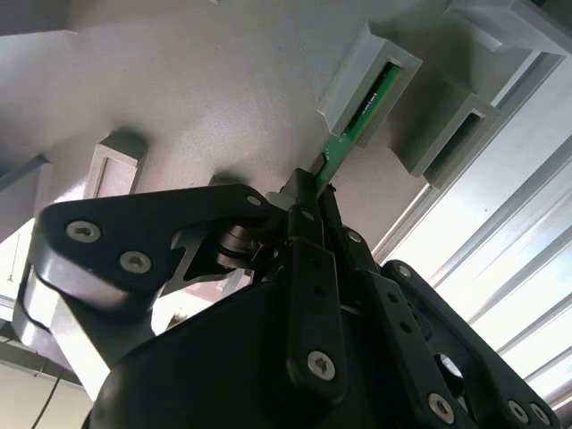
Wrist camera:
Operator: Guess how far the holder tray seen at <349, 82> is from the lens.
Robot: 125 millimeters
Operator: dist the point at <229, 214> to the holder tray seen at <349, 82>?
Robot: 64 millimeters
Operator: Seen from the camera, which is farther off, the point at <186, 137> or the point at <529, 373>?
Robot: the point at <529, 373>
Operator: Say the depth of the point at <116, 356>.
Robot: 67 millimeters
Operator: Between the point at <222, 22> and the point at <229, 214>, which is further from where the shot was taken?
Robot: the point at <222, 22>
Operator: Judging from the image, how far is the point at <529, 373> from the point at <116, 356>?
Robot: 282 millimeters
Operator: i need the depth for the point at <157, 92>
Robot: 143 millimeters
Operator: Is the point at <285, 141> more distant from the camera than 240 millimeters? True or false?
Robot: false
